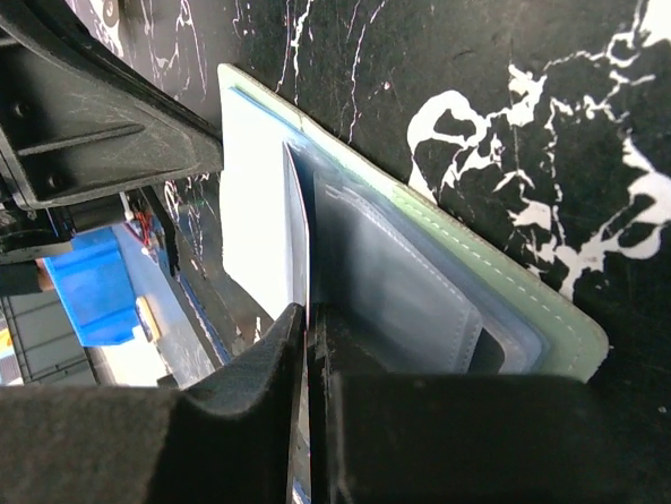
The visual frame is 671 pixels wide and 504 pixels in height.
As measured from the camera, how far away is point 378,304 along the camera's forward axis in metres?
0.132

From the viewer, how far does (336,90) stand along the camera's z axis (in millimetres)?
122

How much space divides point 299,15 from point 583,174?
0.294 ft

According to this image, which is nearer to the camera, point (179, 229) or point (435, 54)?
point (435, 54)

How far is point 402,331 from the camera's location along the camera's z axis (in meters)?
0.124

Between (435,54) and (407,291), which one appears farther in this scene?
(407,291)

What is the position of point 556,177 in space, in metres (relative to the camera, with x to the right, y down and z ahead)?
(0.039, -0.013, 0.078)

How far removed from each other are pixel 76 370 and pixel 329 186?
2.475 m

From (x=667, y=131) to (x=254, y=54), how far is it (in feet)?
0.417

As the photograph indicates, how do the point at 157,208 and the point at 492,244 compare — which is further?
the point at 157,208

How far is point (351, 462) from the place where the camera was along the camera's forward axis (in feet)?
0.101

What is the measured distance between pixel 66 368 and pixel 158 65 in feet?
7.806

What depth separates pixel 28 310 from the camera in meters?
2.258

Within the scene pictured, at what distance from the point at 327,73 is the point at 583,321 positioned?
0.088 m

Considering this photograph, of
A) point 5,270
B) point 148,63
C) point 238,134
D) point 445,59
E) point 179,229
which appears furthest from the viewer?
point 5,270

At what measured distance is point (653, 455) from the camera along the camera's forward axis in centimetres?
8.0

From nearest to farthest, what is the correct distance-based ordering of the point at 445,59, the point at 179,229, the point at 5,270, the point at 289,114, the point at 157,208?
1. the point at 445,59
2. the point at 289,114
3. the point at 179,229
4. the point at 157,208
5. the point at 5,270

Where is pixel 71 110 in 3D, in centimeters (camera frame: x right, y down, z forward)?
(-10.7, -5.7, 17.9)

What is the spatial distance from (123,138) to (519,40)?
164 mm

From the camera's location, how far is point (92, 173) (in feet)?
0.628

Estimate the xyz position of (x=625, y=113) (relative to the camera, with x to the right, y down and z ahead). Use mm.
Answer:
(43, -21, 66)

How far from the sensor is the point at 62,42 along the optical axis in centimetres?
17.2

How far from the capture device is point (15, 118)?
0.565ft
